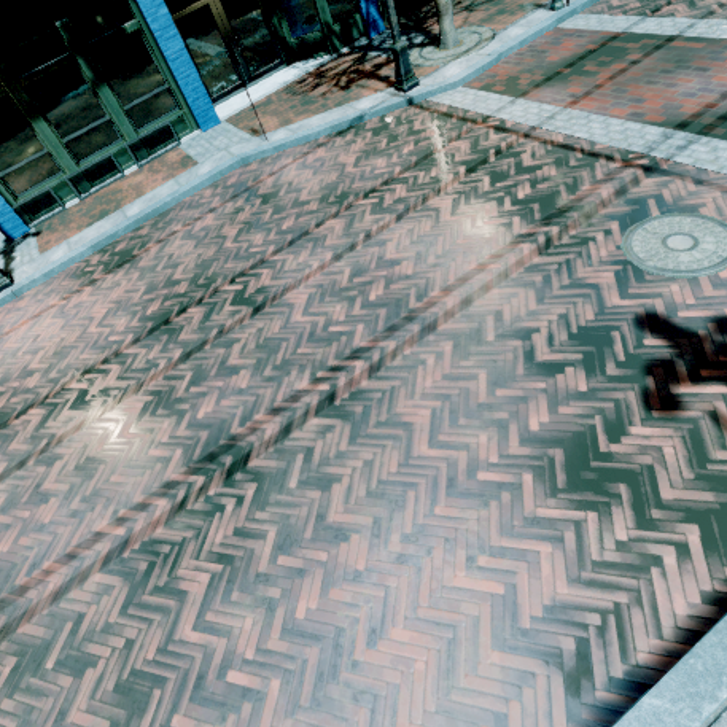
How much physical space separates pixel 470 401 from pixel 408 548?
1475 millimetres

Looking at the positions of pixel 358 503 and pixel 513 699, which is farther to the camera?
pixel 358 503

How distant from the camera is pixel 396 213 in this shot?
7308mm

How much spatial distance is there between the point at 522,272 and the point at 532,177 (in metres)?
1.94

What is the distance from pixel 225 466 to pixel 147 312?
11.0 feet

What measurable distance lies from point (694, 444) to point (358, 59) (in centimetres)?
1113

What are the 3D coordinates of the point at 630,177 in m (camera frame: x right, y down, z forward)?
(3.29, -2.34, 6.48)

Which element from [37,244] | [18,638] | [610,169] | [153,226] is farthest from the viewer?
[37,244]

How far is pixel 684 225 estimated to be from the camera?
5.73 metres

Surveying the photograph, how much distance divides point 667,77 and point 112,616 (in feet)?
32.5

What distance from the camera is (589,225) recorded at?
20.1ft

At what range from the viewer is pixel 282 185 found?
8832 millimetres

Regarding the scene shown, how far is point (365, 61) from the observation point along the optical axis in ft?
37.5

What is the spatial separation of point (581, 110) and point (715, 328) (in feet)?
14.9

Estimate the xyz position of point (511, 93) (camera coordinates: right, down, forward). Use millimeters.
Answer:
(2549, -4725, 8685)

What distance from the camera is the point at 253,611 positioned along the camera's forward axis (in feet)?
14.1

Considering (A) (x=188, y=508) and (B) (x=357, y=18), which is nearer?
(A) (x=188, y=508)

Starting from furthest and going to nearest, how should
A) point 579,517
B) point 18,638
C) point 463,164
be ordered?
point 463,164 → point 18,638 → point 579,517

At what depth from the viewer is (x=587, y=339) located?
5140 mm

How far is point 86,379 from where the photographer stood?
6761 millimetres

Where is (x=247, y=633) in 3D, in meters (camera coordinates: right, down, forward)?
(-0.94, 2.11, 4.20)

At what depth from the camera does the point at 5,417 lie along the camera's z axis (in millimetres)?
6698
